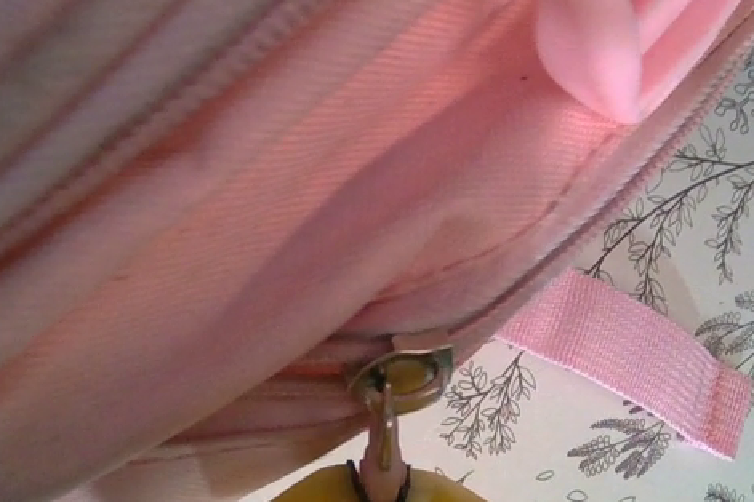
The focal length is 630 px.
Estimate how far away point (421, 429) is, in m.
0.155
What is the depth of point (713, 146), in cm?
18.6
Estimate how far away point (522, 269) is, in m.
0.090
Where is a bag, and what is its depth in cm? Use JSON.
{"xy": [191, 151], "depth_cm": 6.4}
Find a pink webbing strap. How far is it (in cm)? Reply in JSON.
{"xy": [578, 325], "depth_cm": 16.3}
